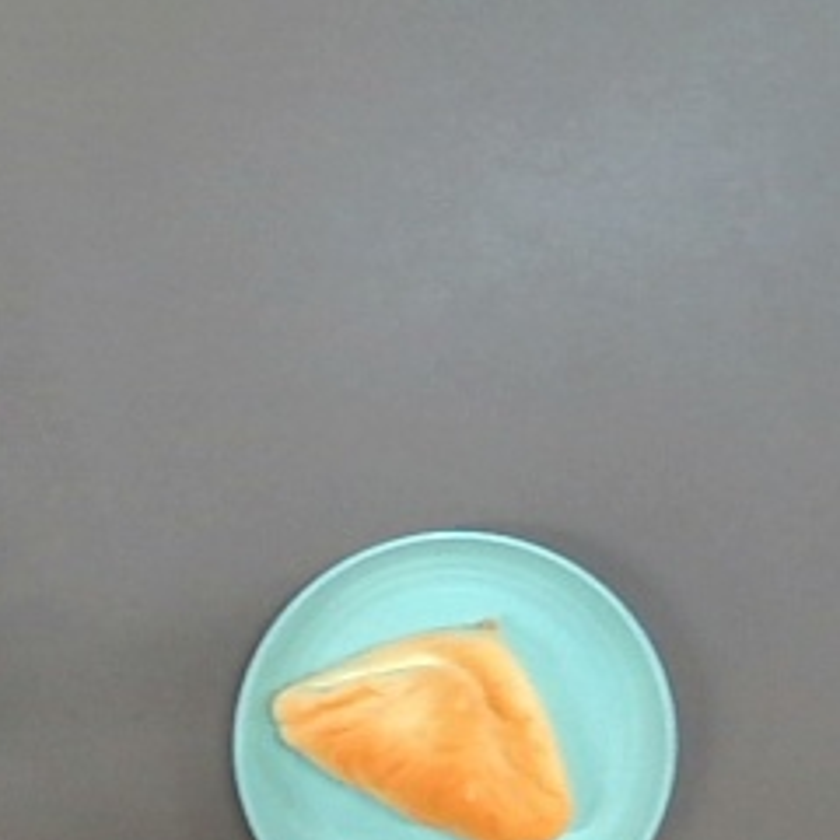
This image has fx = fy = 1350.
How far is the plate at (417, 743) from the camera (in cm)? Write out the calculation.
True size ~ 20.1 cm
Edge pixels: (236, 743), (673, 743)
Size in pixels = 673 - 236 = 437 px
Distance from the camera = focal length * true size / size in pixels = 1350 * 20.1 / 437 = 62.1 cm
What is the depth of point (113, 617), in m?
0.625
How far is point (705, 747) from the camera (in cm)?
63.3
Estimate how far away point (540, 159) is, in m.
0.592
